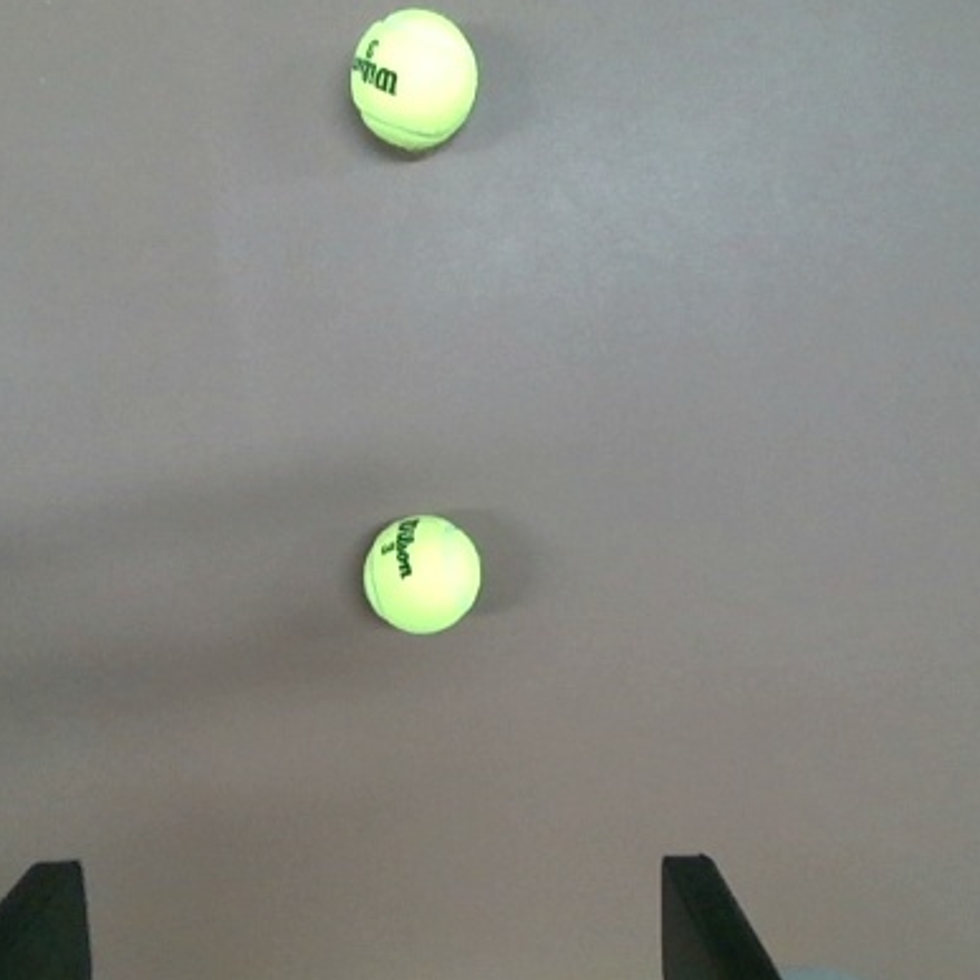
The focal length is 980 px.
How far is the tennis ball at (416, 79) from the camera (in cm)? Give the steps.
Actual span ≈ 6.5 cm
Endpoints: (352, 79), (476, 79)
Span in the image = 476 - 352 = 124 px
Depth = focal length * actual span / span in the image = 980 * 6.5 / 124 = 51.4 cm
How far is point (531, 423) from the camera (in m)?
0.60
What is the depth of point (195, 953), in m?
0.67
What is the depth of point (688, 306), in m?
0.58
